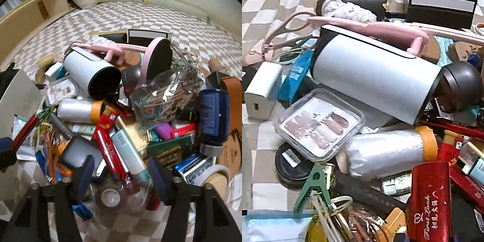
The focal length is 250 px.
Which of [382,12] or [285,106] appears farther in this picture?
[382,12]

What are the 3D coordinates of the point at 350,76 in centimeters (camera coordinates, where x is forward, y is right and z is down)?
(23.9, -1.3, -4.3)

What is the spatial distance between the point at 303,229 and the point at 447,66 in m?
0.220

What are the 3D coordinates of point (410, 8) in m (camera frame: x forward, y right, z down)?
(0.319, 0.056, -0.158)

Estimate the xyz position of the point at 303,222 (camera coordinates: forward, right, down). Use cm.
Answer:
(19.2, -5.3, 8.0)

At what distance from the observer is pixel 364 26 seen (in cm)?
26.2

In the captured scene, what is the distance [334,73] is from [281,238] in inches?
6.13

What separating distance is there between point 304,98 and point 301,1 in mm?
238

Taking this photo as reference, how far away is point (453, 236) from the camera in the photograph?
96 millimetres

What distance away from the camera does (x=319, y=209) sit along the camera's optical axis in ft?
0.625

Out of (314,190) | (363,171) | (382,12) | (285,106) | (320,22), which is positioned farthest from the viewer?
(382,12)

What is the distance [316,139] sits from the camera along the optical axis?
23.5 cm

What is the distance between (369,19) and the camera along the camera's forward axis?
33.2 cm

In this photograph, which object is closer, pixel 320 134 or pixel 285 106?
pixel 320 134

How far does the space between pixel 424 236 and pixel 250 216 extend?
0.439ft

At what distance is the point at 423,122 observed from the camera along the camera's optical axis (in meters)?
0.258

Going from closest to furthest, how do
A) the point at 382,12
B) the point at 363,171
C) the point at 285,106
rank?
the point at 363,171 → the point at 285,106 → the point at 382,12

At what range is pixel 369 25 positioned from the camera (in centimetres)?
26.1

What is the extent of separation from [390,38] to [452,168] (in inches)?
6.01

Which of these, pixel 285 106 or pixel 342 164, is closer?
pixel 342 164

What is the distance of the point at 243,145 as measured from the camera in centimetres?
22.1

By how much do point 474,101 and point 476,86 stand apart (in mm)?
19

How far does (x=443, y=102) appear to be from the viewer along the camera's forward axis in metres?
0.275
